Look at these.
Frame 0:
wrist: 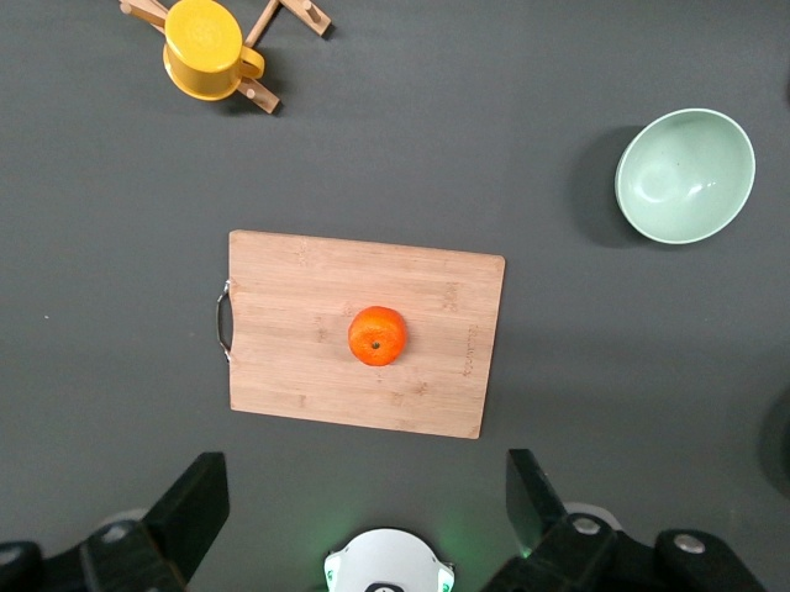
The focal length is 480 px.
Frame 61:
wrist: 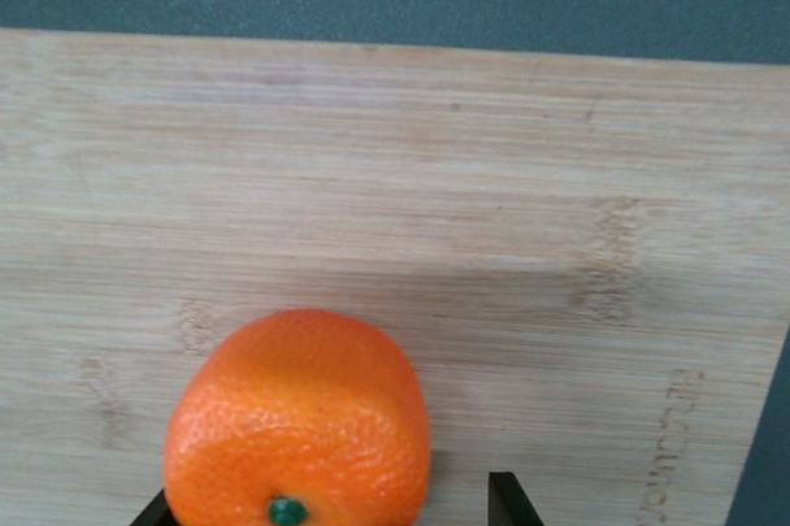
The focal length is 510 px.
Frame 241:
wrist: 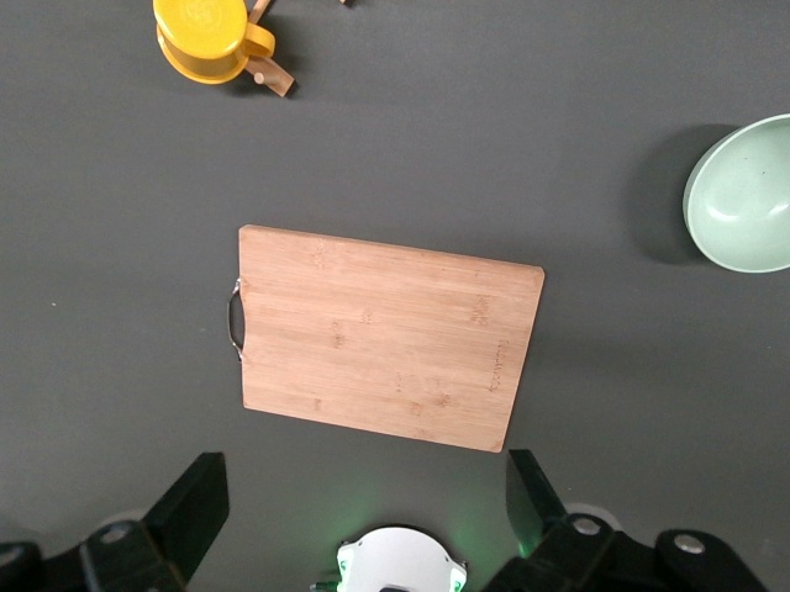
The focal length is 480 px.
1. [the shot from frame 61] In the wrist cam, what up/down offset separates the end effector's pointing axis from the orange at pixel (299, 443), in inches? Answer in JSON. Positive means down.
{"down_in": -1.6}
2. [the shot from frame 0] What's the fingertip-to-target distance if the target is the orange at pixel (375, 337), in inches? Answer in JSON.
{"result_in": 14.7}
